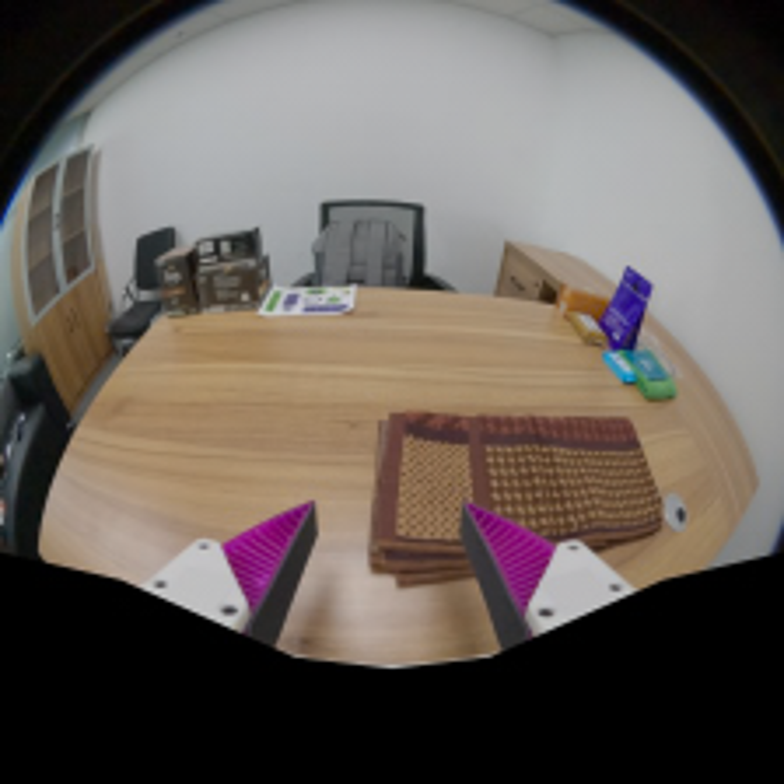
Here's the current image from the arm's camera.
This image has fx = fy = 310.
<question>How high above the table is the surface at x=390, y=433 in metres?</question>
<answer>0.019</answer>
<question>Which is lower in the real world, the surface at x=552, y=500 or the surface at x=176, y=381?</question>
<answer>surface at x=176, y=381</answer>
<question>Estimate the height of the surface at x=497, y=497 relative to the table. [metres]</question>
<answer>0.017</answer>
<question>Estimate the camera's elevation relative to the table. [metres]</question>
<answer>0.274</answer>
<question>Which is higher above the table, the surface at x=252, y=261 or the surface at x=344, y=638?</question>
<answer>surface at x=252, y=261</answer>
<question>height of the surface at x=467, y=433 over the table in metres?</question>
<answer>0.015</answer>
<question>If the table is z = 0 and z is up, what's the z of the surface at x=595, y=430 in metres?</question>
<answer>0.024</answer>
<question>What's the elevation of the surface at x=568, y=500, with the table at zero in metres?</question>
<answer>0.020</answer>
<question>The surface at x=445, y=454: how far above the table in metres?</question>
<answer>0.016</answer>
